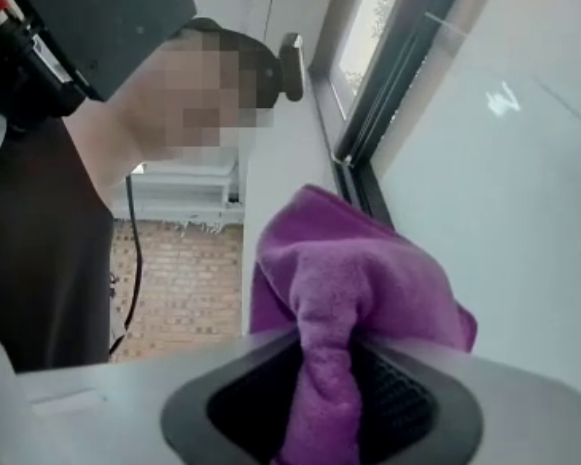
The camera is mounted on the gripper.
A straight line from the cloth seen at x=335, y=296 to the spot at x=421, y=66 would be 607 mm long.
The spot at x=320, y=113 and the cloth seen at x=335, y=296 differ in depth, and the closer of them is the cloth seen at x=335, y=296.
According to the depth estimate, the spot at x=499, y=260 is 296 mm from the camera.
